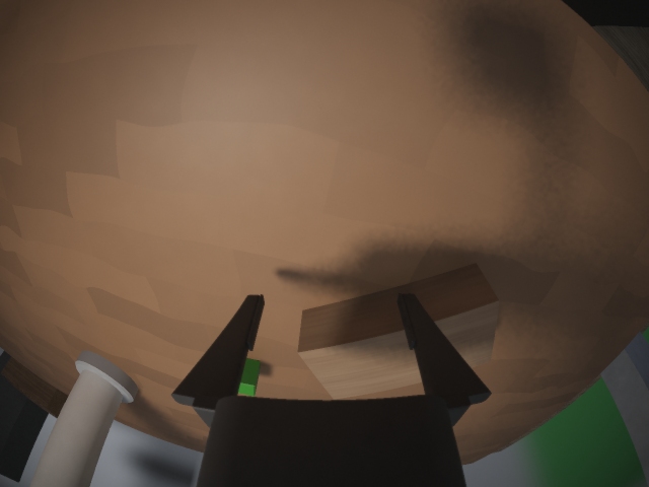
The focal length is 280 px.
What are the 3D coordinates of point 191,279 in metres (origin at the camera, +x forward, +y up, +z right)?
(0.161, -0.023, -0.083)

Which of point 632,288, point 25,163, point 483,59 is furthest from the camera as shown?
point 632,288

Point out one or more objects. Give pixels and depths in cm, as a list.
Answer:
- block [376, 338]: 13.5 cm

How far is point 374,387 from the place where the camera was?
0.16 meters

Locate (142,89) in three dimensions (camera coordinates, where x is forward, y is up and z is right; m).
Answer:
(0.100, 0.073, -0.087)

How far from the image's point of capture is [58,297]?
18.7 centimetres

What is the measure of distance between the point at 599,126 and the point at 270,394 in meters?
0.33

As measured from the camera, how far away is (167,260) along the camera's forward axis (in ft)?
0.51

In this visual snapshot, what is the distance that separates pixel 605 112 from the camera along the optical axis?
90mm

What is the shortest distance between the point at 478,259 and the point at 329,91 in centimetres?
12.1

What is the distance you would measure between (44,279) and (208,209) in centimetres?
22.6

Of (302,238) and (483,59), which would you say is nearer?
(483,59)

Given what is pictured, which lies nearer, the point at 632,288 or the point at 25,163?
the point at 25,163

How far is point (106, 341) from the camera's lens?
0.21 m

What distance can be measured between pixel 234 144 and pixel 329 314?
10.5cm

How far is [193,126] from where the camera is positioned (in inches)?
4.41

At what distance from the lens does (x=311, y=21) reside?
0.289 ft

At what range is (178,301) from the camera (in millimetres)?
173
